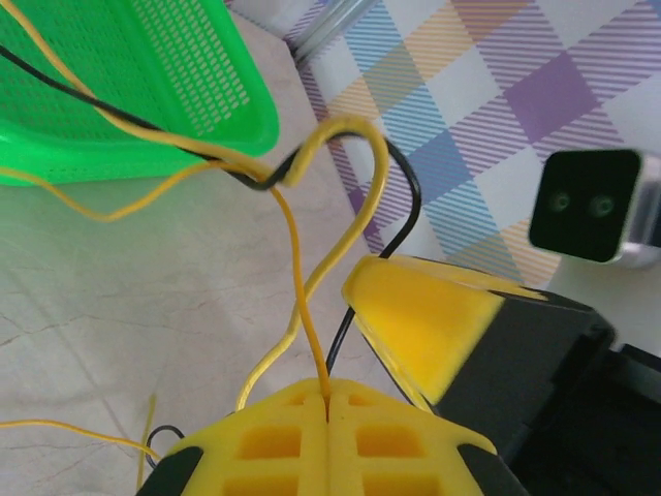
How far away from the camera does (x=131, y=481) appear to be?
25.5 centimetres

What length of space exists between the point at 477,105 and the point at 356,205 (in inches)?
9.76

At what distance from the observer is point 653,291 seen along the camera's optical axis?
0.140 metres

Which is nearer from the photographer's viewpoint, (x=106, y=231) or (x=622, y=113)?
(x=106, y=231)

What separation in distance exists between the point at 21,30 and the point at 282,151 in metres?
0.297

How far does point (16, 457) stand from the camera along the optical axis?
220 millimetres

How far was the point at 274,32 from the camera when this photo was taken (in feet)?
2.369

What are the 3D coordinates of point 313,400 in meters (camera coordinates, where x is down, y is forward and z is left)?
(0.030, 0.080, 0.002)

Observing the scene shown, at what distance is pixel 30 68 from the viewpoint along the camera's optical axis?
0.314m

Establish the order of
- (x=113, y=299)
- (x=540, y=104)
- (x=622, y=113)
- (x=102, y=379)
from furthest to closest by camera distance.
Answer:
(x=540, y=104), (x=622, y=113), (x=113, y=299), (x=102, y=379)

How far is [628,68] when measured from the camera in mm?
484

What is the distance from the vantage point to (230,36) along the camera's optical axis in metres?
0.390

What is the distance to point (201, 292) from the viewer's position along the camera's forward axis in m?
0.357

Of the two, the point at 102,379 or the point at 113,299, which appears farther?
the point at 113,299

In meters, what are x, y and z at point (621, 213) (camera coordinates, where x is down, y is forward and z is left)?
(-0.012, 0.139, -0.103)

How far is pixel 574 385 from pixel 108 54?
45.2 cm

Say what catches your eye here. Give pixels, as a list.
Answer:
- yellow cable (294, 258)

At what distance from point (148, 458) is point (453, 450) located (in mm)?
269
